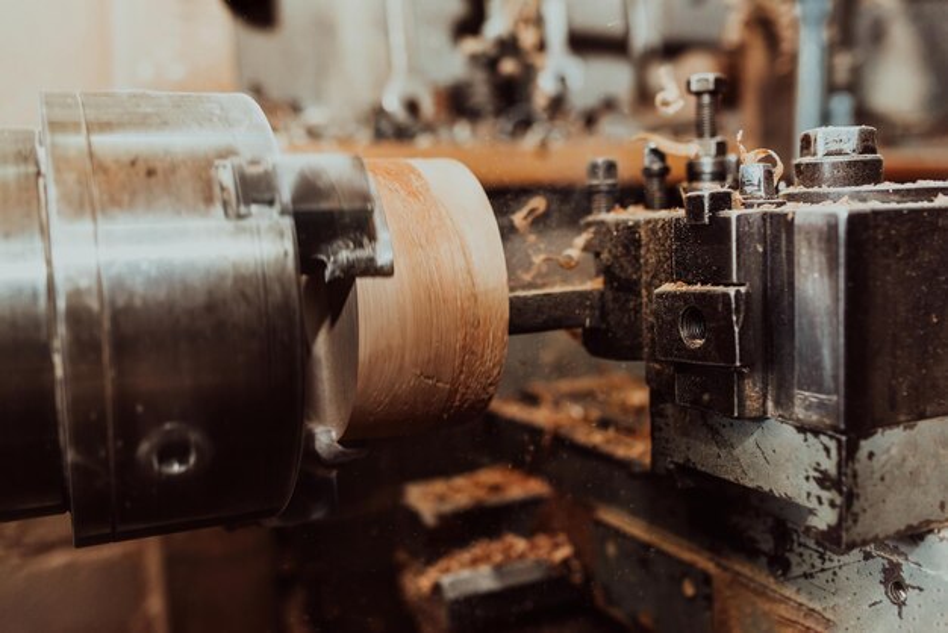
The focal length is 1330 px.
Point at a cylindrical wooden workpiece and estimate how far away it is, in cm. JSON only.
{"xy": [420, 308], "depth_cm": 46.4}
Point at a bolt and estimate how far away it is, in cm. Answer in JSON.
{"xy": [706, 100], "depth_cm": 55.2}
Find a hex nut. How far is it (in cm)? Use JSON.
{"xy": [838, 141], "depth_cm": 48.1}
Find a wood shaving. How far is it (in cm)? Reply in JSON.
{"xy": [559, 259], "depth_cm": 55.8}
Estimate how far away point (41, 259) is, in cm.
40.8
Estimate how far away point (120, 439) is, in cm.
40.8
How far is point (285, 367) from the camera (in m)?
0.419
